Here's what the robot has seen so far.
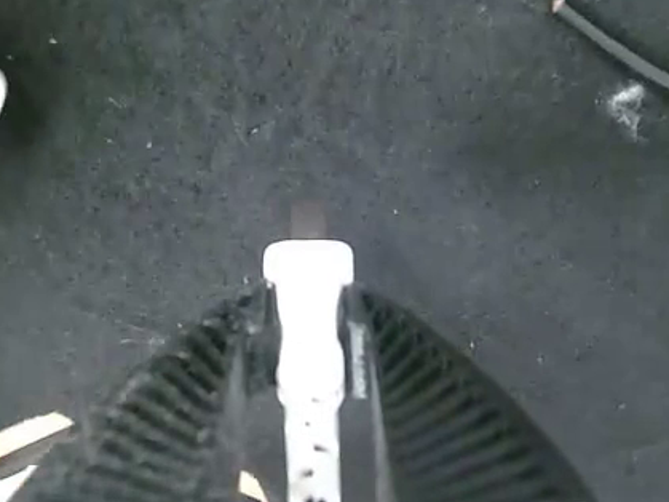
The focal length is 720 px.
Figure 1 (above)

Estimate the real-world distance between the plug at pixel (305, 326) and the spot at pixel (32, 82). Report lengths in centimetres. ~9.7 cm.
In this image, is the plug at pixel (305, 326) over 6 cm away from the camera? Yes.
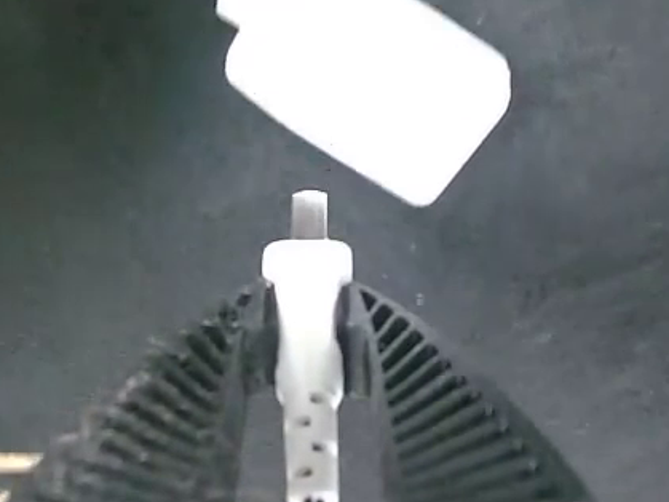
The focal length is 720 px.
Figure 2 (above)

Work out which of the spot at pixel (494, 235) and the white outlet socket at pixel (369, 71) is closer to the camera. The white outlet socket at pixel (369, 71).
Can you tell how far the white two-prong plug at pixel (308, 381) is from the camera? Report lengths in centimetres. ~12.2 cm.
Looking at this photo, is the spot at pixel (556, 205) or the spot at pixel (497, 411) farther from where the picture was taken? The spot at pixel (556, 205).
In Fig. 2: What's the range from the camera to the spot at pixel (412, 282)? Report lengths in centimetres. ~17.8 cm.
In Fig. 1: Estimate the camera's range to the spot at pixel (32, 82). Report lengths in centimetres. ~16.8 cm.
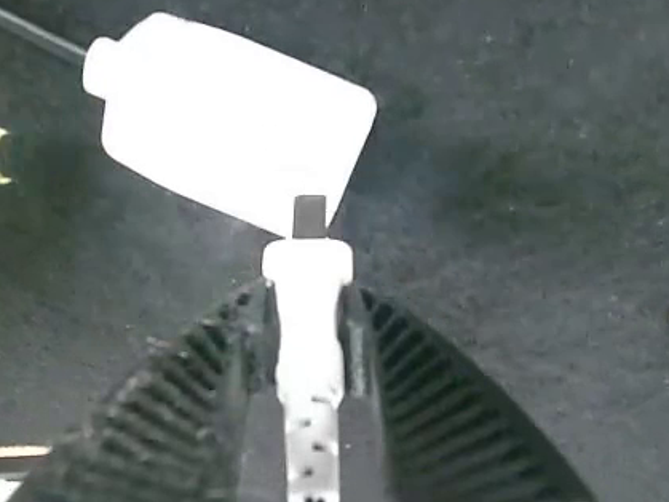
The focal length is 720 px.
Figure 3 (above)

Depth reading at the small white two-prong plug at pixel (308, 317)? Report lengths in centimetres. ~12.0 cm.
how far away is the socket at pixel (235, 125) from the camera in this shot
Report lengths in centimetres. ~13.9 cm.
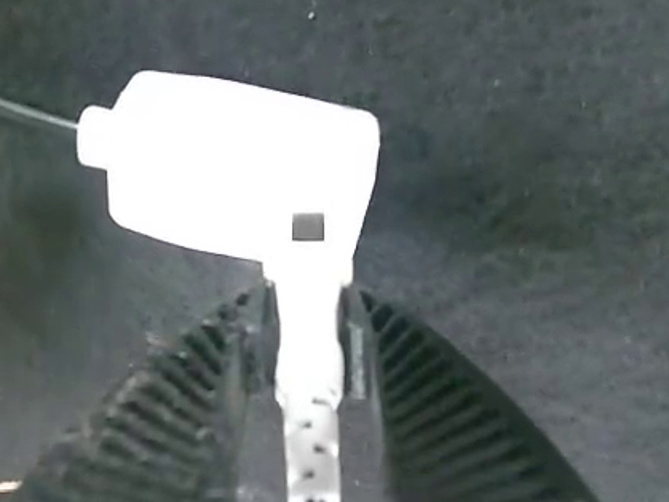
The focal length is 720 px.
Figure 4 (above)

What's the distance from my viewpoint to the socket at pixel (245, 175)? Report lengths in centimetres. ~13.5 cm.
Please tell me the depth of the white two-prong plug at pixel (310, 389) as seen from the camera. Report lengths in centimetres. ~12.2 cm.
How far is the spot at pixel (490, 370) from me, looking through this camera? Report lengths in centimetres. ~17.8 cm.
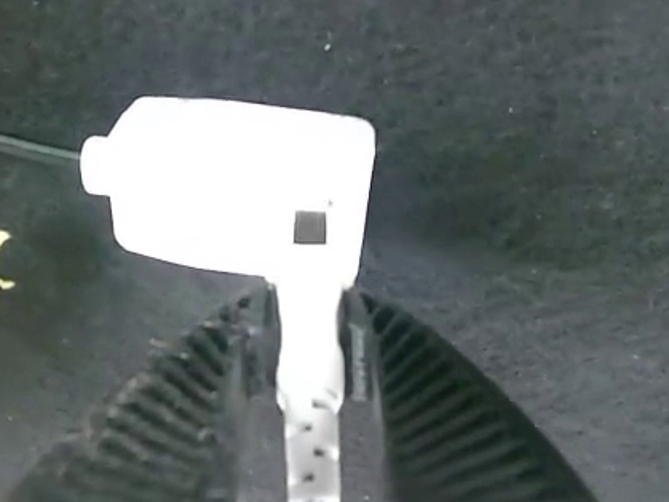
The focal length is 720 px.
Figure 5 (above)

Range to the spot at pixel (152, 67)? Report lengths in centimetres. ~13.9 cm.
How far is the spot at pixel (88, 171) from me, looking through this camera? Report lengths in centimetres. ~14.4 cm.
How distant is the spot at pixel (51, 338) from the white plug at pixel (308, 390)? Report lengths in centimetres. ~9.8 cm.
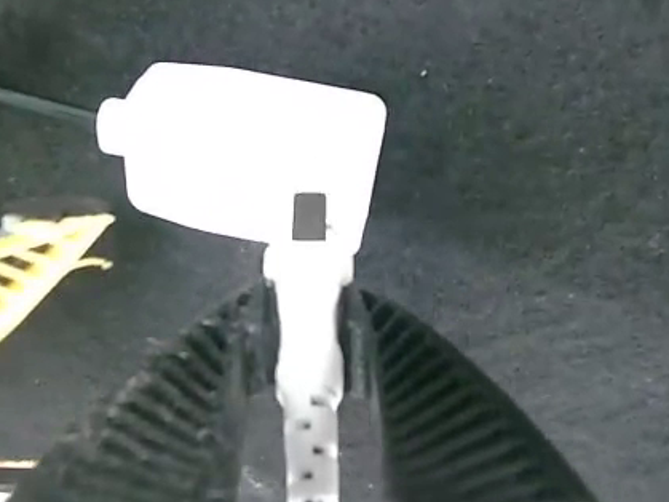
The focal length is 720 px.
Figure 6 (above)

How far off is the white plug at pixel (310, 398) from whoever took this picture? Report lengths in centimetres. ~12.6 cm.
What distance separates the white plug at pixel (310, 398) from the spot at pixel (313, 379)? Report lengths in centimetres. ~0.4 cm.
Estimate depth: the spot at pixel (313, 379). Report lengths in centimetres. ~12.4 cm.
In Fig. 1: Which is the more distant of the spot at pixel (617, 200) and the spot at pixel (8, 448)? The spot at pixel (8, 448).
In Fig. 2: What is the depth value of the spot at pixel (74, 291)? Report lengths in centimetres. ~18.8 cm.
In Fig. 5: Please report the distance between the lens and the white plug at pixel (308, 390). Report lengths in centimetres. ~12.2 cm.
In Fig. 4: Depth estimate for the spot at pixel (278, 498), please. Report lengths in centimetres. ~22.6 cm.
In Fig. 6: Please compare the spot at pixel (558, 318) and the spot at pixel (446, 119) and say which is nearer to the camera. The spot at pixel (446, 119).
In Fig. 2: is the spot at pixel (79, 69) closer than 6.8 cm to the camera No.
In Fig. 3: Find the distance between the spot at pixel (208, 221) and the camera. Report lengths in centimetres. ~17.4 cm.
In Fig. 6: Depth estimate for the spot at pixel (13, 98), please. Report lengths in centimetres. ~15.7 cm.
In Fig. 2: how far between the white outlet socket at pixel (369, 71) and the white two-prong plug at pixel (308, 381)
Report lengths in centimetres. ~6.0 cm.
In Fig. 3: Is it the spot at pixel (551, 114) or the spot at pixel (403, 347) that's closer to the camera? The spot at pixel (403, 347).
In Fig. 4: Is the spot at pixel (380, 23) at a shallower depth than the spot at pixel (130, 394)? No.
